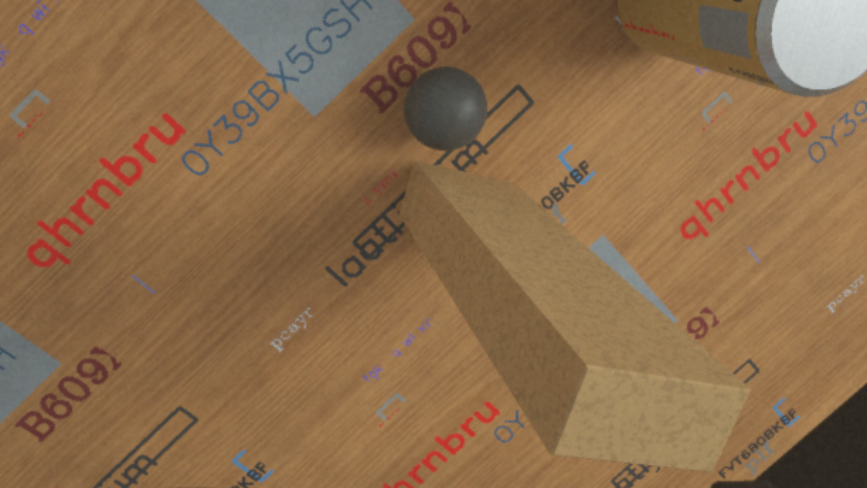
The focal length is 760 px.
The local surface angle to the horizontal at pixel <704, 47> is 90 degrees.
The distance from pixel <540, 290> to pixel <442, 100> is 12.6 centimetres.
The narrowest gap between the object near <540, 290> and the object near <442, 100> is 1.3 centimetres.
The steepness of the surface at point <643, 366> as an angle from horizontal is 89 degrees.
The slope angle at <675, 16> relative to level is 90 degrees.
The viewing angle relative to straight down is 28 degrees.
